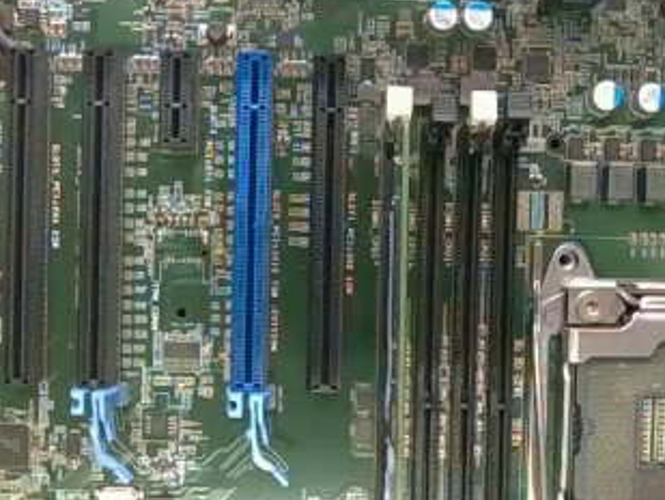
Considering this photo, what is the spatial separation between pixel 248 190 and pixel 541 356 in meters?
0.093

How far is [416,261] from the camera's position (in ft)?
0.774

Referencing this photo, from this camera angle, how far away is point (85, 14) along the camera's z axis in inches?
9.42

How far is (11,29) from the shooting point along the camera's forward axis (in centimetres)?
23.9

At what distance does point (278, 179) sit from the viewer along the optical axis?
0.781 feet

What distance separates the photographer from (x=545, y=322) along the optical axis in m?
0.234

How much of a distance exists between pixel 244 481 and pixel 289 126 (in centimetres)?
10.0

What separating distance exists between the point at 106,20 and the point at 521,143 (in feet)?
0.391

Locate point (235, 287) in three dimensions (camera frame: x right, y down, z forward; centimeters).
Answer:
(-2.6, 1.0, 22.9)

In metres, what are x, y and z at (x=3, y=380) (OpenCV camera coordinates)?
(-0.087, 0.035, 0.227)

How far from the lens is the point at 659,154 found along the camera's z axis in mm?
237

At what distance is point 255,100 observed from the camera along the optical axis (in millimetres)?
232

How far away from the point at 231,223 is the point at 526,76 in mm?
92

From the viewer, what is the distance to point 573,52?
23.8 centimetres

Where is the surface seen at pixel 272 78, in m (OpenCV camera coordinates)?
(-0.016, -0.047, 0.237)

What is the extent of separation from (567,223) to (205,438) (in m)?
0.118

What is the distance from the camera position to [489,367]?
0.770ft

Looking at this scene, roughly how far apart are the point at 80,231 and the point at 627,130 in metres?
0.156
